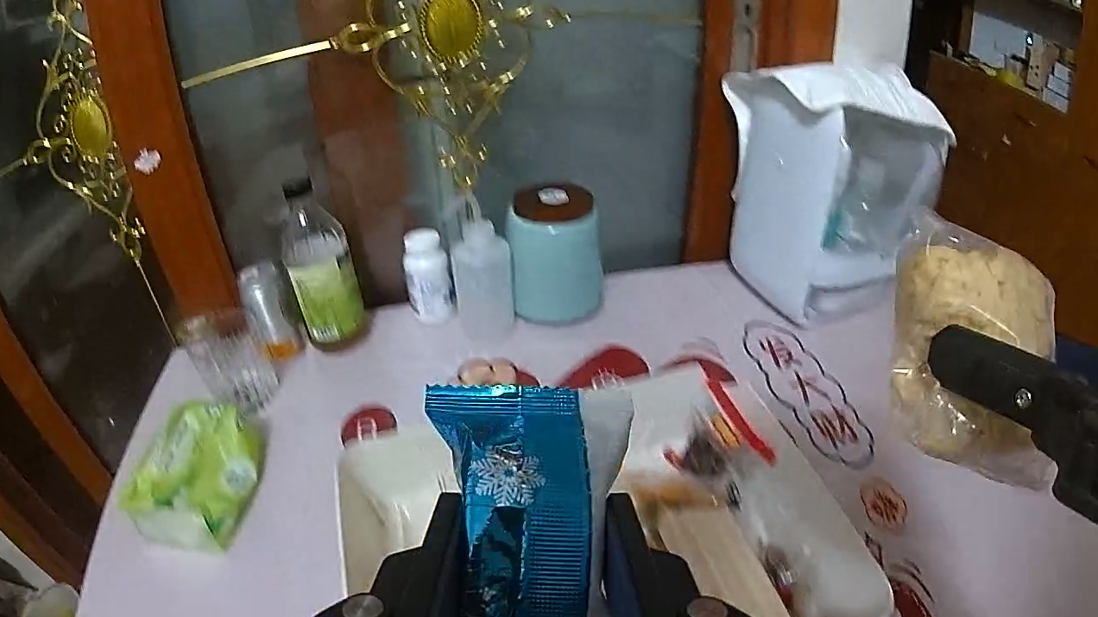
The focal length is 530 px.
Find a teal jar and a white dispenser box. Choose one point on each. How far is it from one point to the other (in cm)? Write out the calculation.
Teal jar: at (554, 252), depth ≈ 52.8 cm
White dispenser box: at (830, 192), depth ≈ 44.1 cm
Offset in the image plane ≈ 27.8 cm
Depth offset = 52.8 − 44.1 = 8.7 cm
Total distance = √(offset in the image plane² + depth offset²) = √(27.8² + 8.7²) = 29.1 cm
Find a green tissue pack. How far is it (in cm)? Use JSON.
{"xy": [197, 472], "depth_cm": 39.6}
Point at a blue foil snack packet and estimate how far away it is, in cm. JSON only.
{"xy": [520, 532], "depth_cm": 10.5}
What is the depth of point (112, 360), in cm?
63.6
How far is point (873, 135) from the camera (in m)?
0.436
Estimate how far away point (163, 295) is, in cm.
59.4
